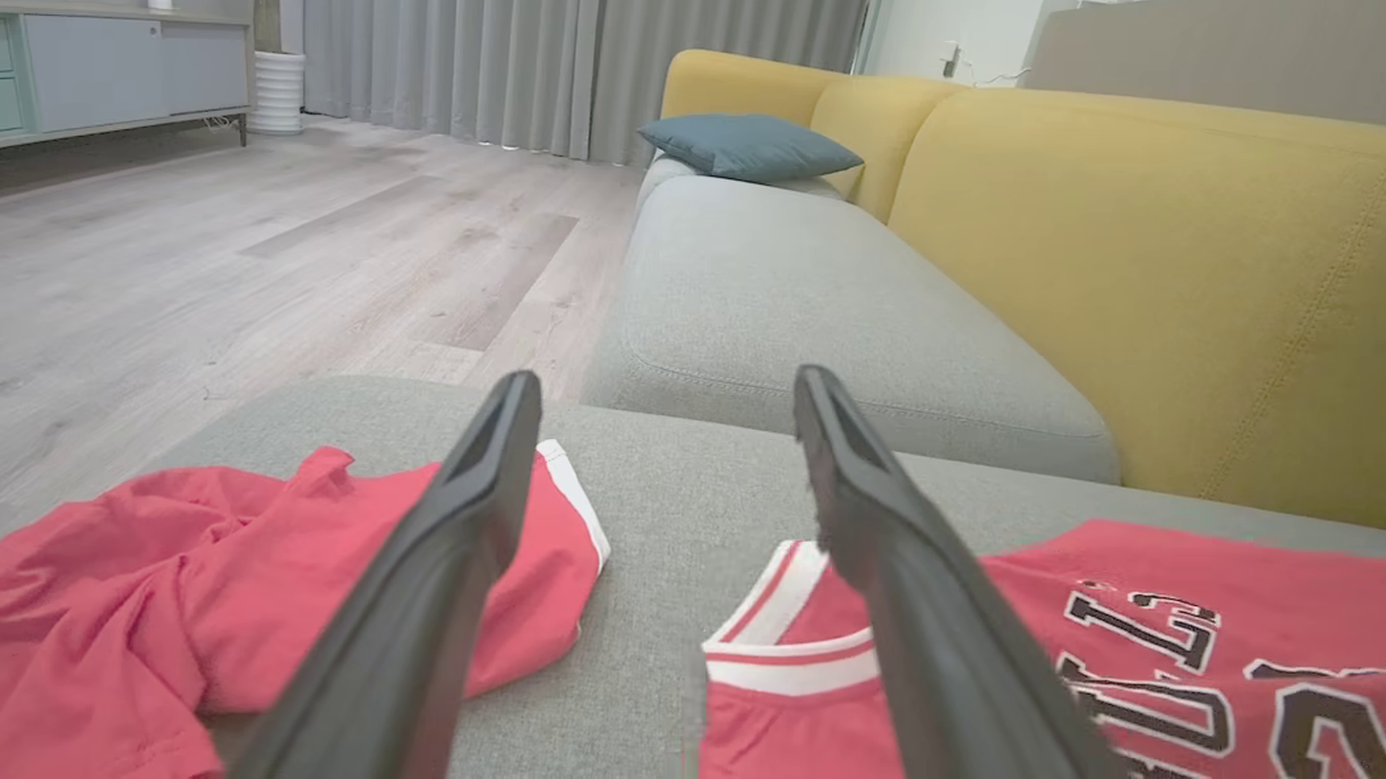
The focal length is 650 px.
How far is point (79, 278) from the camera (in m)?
1.32
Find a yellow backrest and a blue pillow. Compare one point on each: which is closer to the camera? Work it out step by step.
Yellow backrest: at (1240, 260), depth ≈ 59.9 cm
Blue pillow: at (753, 148), depth ≈ 166.9 cm
Comparison: 59.9 < 166.9
Closer: yellow backrest
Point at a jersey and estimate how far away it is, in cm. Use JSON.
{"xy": [1258, 662], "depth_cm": 26.2}
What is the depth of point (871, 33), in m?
3.20
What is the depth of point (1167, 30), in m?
1.18
